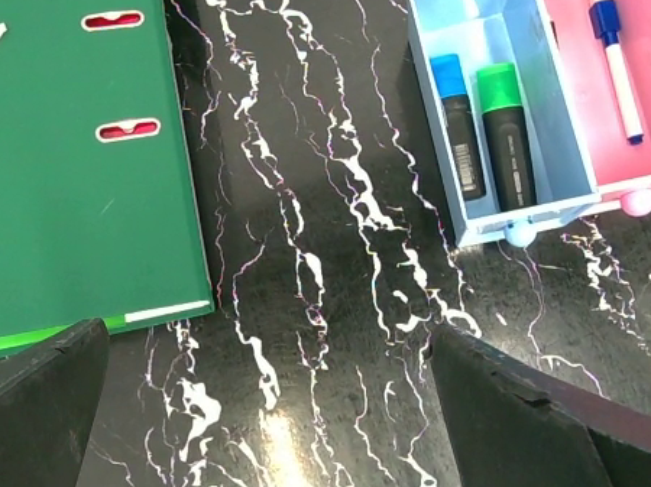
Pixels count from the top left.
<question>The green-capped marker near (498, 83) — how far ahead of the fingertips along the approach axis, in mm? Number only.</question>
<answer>262</answer>
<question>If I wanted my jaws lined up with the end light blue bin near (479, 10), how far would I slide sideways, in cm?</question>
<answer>right 14.5</answer>
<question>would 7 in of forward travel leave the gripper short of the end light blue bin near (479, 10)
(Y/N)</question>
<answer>Y.</answer>
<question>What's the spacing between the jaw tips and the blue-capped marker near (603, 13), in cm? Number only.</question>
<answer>38.2</answer>
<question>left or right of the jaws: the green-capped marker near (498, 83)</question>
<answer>right</answer>
